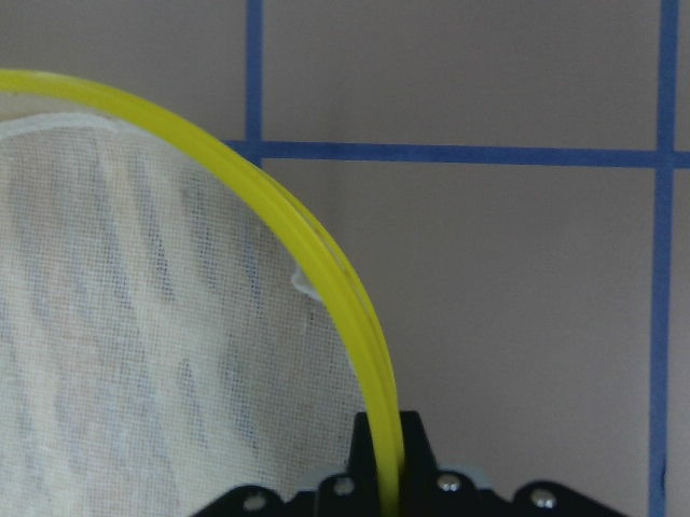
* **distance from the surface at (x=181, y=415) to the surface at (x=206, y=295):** 0.04 meters
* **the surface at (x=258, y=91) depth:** 0.29 meters
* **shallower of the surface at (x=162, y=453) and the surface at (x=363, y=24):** the surface at (x=162, y=453)
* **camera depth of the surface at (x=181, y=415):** 0.17 meters
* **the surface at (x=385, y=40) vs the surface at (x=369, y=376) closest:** the surface at (x=369, y=376)
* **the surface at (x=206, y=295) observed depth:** 0.17 meters
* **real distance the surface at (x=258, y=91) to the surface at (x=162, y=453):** 0.20 meters
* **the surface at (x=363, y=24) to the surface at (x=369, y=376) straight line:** 0.23 meters
